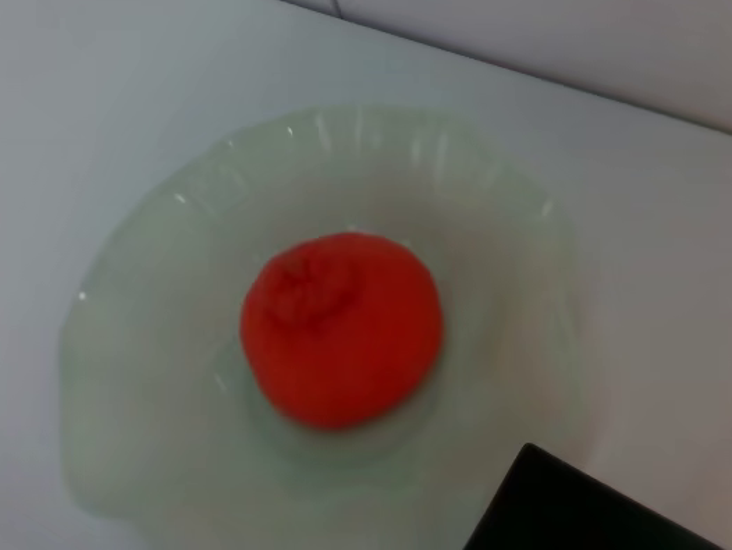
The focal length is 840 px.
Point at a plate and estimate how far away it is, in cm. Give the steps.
Position in the image: (178, 451)
Edges: (64, 327), (571, 327)
Size in pixels = 571 - 64 = 507 px
Physical size ≈ 21.4 cm
Distance = focal length * physical size / size in pixels = 840 * 21.4 / 507 = 35.5 cm
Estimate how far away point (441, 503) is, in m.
0.328
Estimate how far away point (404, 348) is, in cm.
32.9
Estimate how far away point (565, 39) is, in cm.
41.9
